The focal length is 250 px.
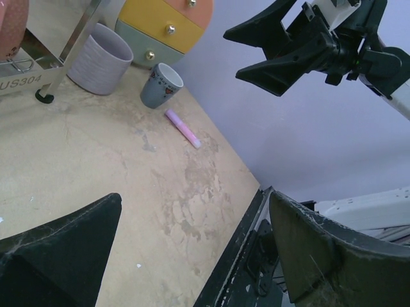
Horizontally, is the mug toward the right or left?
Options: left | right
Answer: left
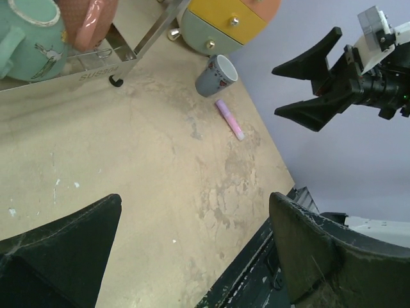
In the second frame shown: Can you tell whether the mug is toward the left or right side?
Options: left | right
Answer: left
